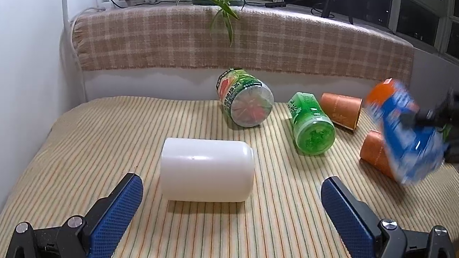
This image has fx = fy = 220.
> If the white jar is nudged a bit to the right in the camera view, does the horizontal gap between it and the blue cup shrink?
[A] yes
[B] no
A
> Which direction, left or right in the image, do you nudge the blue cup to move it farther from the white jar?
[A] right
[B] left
A
